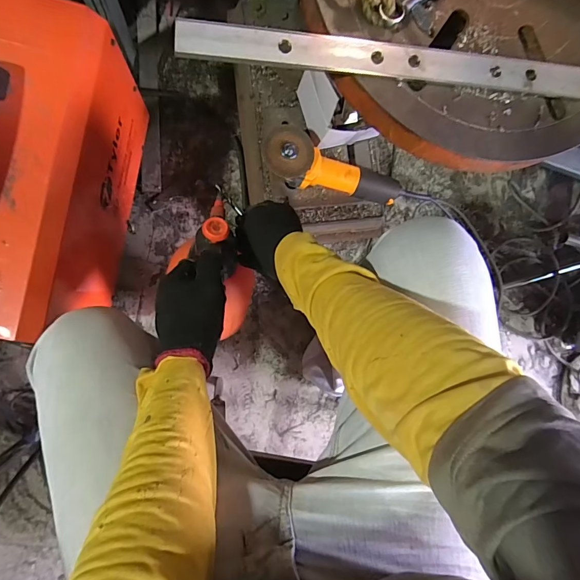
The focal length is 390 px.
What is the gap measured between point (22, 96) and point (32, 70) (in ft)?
0.112

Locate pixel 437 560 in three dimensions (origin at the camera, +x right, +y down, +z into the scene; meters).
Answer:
(0.128, 0.235, 0.342)

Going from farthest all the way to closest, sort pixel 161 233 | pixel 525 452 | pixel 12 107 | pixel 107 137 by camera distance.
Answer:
1. pixel 161 233
2. pixel 107 137
3. pixel 12 107
4. pixel 525 452

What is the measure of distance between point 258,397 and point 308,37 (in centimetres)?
73.3

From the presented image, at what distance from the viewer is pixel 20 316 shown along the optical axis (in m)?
0.457

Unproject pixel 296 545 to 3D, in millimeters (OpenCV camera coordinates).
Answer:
(6, 225, 346)

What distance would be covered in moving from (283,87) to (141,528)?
0.762 metres

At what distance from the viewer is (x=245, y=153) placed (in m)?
0.823

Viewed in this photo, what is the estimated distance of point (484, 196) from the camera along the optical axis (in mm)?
962

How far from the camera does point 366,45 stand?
0.909 feet

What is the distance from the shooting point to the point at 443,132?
0.293m

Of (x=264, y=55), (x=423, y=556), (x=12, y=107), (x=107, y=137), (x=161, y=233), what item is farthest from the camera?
(x=161, y=233)

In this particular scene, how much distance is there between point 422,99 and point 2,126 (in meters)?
0.475

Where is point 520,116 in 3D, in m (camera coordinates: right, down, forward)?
(0.185, -0.140, 0.305)

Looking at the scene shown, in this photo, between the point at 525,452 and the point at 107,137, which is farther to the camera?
the point at 107,137

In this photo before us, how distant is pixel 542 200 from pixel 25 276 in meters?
1.128

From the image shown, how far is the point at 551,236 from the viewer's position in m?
0.989

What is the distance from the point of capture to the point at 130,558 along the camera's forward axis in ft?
0.914

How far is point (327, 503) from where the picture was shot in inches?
14.21

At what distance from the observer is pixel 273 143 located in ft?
2.158

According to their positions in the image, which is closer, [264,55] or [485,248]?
[264,55]

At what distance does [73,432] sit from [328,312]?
0.275 m
